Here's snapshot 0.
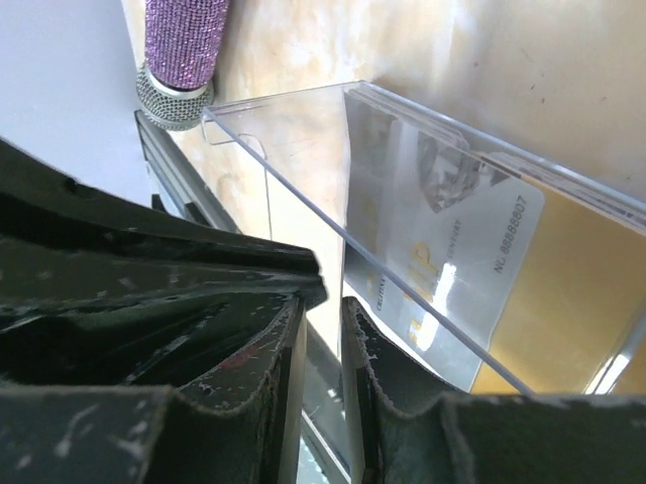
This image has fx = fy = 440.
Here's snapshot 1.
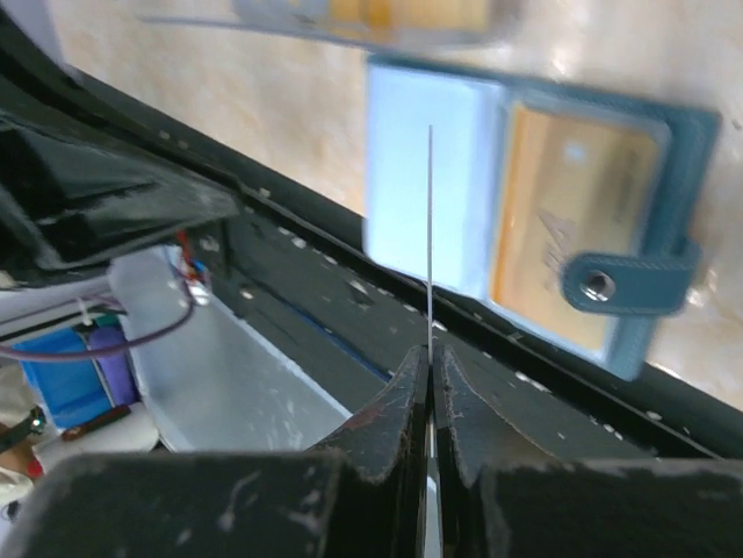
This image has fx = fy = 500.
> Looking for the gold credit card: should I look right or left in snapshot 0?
right
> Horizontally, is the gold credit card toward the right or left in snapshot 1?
right
